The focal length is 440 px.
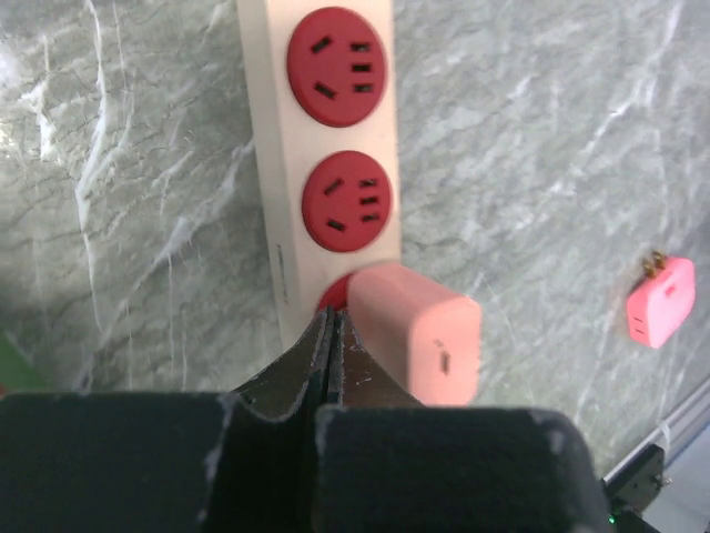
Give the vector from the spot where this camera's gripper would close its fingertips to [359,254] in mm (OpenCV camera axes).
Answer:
(8, -23, 16)

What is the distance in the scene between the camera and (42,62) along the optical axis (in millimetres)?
128

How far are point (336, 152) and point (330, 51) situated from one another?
0.032m

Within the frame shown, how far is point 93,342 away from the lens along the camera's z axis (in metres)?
0.154

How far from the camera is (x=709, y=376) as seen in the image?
46.5cm

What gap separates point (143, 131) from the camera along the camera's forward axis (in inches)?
5.73

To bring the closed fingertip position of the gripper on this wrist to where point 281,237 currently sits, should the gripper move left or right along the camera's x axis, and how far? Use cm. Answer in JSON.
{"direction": "left", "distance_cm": 2.1}

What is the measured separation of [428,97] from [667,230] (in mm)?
260

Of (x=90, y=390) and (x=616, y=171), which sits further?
(x=616, y=171)

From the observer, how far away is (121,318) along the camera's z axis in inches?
6.18

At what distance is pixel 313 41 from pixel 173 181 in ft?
0.223

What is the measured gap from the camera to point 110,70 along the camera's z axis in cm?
13.7

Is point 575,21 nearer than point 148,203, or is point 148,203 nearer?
point 148,203

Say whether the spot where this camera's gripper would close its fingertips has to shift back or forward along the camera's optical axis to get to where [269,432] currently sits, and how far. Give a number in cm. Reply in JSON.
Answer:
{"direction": "back", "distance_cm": 10.7}

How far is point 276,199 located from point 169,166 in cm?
3.9

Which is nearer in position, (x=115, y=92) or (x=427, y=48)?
(x=115, y=92)

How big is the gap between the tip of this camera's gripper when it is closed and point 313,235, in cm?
3.1

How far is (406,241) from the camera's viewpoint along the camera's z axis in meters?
0.213

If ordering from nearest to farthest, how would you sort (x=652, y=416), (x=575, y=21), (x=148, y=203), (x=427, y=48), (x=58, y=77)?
(x=58, y=77) → (x=148, y=203) → (x=427, y=48) → (x=575, y=21) → (x=652, y=416)

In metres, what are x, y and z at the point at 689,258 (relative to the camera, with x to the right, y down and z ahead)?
(0.290, -0.010, 0.370)

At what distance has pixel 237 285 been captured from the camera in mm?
176

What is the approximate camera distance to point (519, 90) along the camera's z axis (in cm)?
22.5

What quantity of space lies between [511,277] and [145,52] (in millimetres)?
215

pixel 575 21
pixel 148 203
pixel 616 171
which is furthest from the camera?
pixel 616 171

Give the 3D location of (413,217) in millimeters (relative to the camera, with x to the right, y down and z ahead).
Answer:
(29, -25, 211)

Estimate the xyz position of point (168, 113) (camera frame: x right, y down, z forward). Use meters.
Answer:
(-0.063, -0.053, 0.148)

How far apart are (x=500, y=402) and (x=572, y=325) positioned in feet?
0.255
